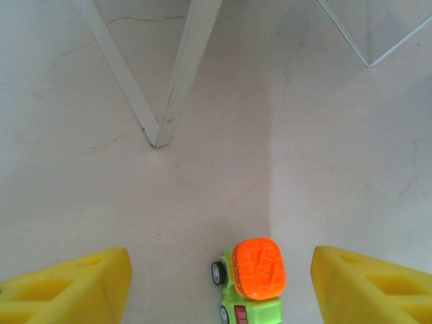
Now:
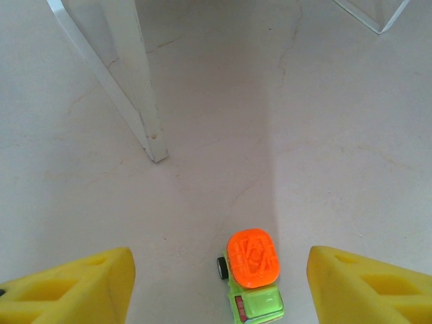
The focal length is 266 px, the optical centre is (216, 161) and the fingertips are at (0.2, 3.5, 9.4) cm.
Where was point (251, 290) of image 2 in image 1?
[257, 301]
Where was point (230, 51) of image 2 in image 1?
[240, 45]
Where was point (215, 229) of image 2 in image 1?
[211, 231]
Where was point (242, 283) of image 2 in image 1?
[249, 294]
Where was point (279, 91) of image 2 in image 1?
[281, 98]
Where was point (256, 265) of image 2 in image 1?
[267, 277]
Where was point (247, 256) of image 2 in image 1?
[259, 266]
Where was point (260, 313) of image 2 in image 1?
out of view
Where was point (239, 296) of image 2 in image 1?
[241, 306]
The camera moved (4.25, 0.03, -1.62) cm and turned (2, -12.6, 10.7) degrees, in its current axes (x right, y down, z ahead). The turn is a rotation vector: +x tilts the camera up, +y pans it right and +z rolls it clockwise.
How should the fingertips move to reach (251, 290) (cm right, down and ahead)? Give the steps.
In image 1: (257, 301)
Lens distortion: small
Without the rotation = (257, 301) rotated by (-2, 12.6, -10.7) degrees = (351, 307)
Disparity in x = 351 - 251 = 100 px
Pixels from centre = 351 - 216 = 135 px
Depth = (focal length × move right - pixels from centre × move ahead) / disparity = (266 × 4.25 - 135 × (-1.62)) / 100 = (1130.5 - (-218.7)) / 100 = 1349.2 / 100 = 13.5 cm
Right of the camera = (x - centre x) × depth / focal length = (251 - 216) × 13.5 / 266 = 1.8 cm
Down from the camera = (y - centre y) × depth / focal length = (290 - 161) × 13.5 / 266 = 6.5 cm
From the fingertips = (right, down, depth) - fingertips = (1.8, 6.5, 13.5) - (0.2, 3.5, 9.4) = (1.6, 3.0, 4.1) cm
Between the fingers? no
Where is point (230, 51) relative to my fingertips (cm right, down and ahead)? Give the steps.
In image 1: (240, 45)
Lens distortion: small
Without the rotation = (240, 45) rotated by (-2, 12.6, -10.7) degrees = (278, 44)
Disparity in x = 278 - 230 = 48 px
Pixels from centre = 278 - 216 = 62 px
Depth = (focal length × move right - pixels from centre × move ahead) / disparity = (266 × 4.25 - 62 × (-1.62)) / 48 = (1130.5 - (-100.44)) / 48 = 1230.94 / 48 = 25.6 cm
Right of the camera = (x - centre x) × depth / focal length = (230 - 216) × 25.6 / 266 = 1.3 cm
Down from the camera = (y - centre y) × depth / focal length = (51 - 161) × 25.6 / 266 = -10.6 cm
From the fingertips = (right, down, depth) - fingertips = (1.3, -10.6, 25.6) - (0.2, 3.5, 9.4) = (1.1, -14.1, 16.2) cm
Between the fingers? no
